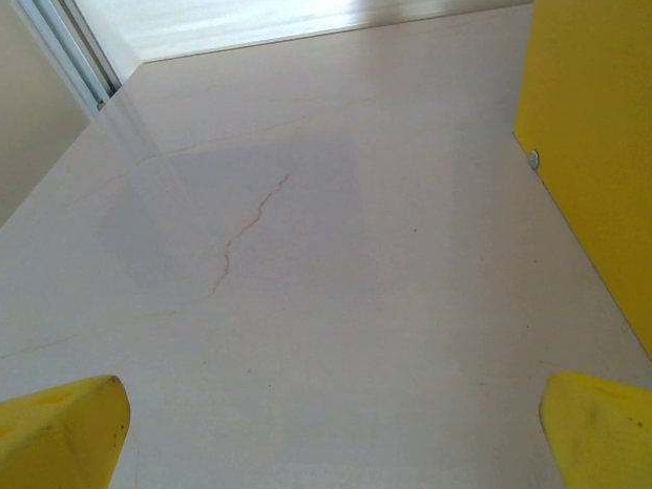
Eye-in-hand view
Q1. Which is further off, pixel (613, 296) or pixel (353, 45)? Use a full sentence.
A1. When pixel (613, 296) and pixel (353, 45) are compared by camera distance, the farther is pixel (353, 45).

Q2. Would pixel (332, 38) be farther from the viewpoint than pixel (612, 8)?
A2. Yep.

Q3. Could you tell me how far apart pixel (213, 40) and pixel (64, 89) really are? Use a full sentence.
A3. Pixel (213, 40) and pixel (64, 89) are 157 mm apart.

